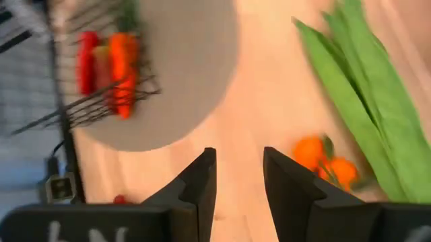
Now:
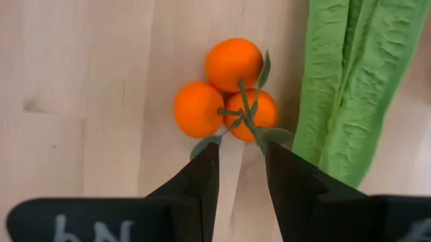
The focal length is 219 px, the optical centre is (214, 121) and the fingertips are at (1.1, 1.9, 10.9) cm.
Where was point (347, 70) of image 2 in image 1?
[379, 127]
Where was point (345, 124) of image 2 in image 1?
[401, 157]
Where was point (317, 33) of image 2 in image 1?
[347, 113]
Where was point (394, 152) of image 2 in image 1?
out of view
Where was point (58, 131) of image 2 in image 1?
[234, 225]
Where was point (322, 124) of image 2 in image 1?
[388, 163]
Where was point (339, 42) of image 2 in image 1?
[362, 111]
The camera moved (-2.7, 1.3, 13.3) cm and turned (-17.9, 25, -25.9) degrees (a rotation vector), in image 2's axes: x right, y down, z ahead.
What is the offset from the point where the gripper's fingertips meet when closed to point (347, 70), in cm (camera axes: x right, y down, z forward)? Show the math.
Match in image 1: (379, 127)
Lens distortion: small
Without the rotation = (379, 127) rotated by (17.9, -25, 25.9) degrees = (261, 104)
Parallax in x = 261 - 347 = -86 px
Pixels from centre = 261 - 214 = 47 px
Depth = (focal length × move right - pixels from centre × move ahead) / parallax = (219 × (-2.7) - 47 × 13.3) / (-86) = (-591.3 - 625.1) / (-86) = -1216.4 / (-86) = 14.1 cm
Right of the camera = (x - centre x) × depth / focal length = (347 - 214) × 14.1 / 219 = 8.6 cm
Down from the camera = (y - centre y) × depth / focal length = (70 - 121) × 14.1 / 219 = -3.3 cm
Offset = (right, down, depth) - fingertips = (8.6, -3.3, 14.1) - (1.1, 1.9, 10.9) = (7.5, -5.2, 3.2) cm
Would the fingertips close on that exact spot? no
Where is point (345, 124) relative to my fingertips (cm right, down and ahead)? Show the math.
Match in image 1: (401, 157)
Lens distortion: small
Without the rotation = (401, 157) rotated by (17.9, -25, 25.9) degrees = (261, 131)
Parallax in x = 261 - 345 = -84 px
Pixels from centre = 261 - 214 = 47 px
Depth = (focal length × move right - pixels from centre × move ahead) / parallax = (219 × (-2.7) - 47 × 13.3) / (-84) = (-591.3 - 625.1) / (-84) = -1216.4 / (-84) = 14.5 cm
Right of the camera = (x - centre x) × depth / focal length = (345 - 214) × 14.5 / 219 = 8.7 cm
Down from the camera = (y - centre y) × depth / focal length = (124 - 121) × 14.5 / 219 = 0.2 cm
Offset = (right, down, depth) - fingertips = (8.7, 0.2, 14.5) - (1.1, 1.9, 10.9) = (7.6, -1.7, 3.6) cm
Would the fingertips close on that exact spot? no
